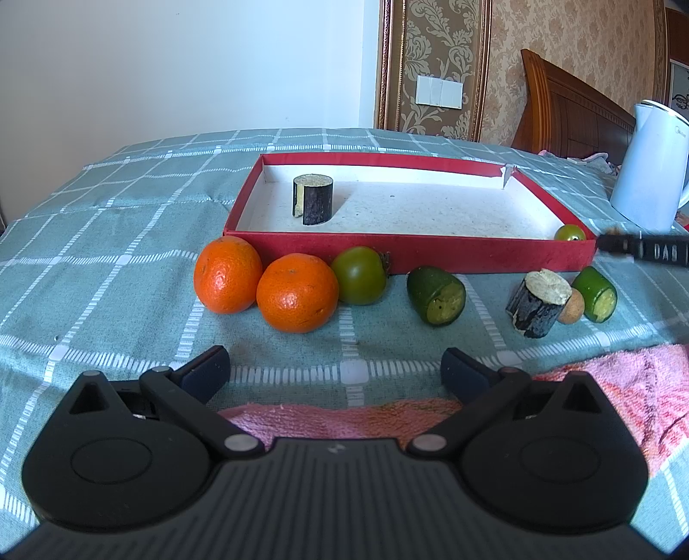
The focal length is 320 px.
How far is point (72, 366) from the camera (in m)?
0.13
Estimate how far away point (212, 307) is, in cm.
16.6
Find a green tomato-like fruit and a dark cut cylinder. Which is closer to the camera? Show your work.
Green tomato-like fruit: at (360, 276), depth ≈ 17.8 cm
Dark cut cylinder: at (313, 199), depth ≈ 25.9 cm
Comparison: 17.8 < 25.9
Closer to the camera: green tomato-like fruit
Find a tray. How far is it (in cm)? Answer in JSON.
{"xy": [405, 252], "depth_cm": 20.8}
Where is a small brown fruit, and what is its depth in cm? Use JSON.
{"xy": [572, 307], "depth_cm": 17.0}
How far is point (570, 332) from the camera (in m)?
0.17
